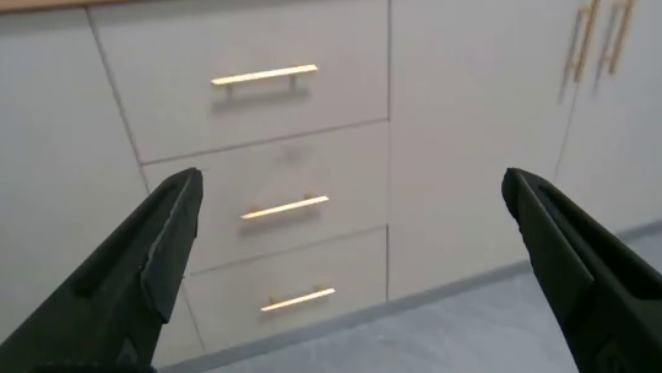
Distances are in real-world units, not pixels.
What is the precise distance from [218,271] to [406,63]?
0.47 metres

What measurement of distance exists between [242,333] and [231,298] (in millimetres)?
112

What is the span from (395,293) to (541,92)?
51.8 cm

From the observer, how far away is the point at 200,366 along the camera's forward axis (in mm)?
820

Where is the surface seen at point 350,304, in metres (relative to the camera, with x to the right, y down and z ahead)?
(0.042, 0.263, 0.888)

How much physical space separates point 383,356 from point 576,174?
593 mm

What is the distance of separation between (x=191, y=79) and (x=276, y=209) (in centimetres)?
24.9

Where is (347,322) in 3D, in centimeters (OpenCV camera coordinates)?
(3.7, 30.8, 90.9)

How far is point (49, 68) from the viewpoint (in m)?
0.48

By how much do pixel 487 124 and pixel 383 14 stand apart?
0.991 ft

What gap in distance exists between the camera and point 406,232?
2.664 feet

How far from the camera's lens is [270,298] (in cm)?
78.3

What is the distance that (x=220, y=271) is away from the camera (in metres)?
0.71

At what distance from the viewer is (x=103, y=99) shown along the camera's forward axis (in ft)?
1.69

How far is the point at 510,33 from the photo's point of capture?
2.164ft

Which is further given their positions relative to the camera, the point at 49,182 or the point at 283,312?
the point at 283,312

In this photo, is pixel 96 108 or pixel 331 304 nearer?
pixel 96 108

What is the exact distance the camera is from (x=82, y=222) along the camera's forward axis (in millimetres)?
589

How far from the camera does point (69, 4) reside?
0.45 m

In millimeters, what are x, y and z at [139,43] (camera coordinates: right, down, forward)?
(-241, -179, 498)
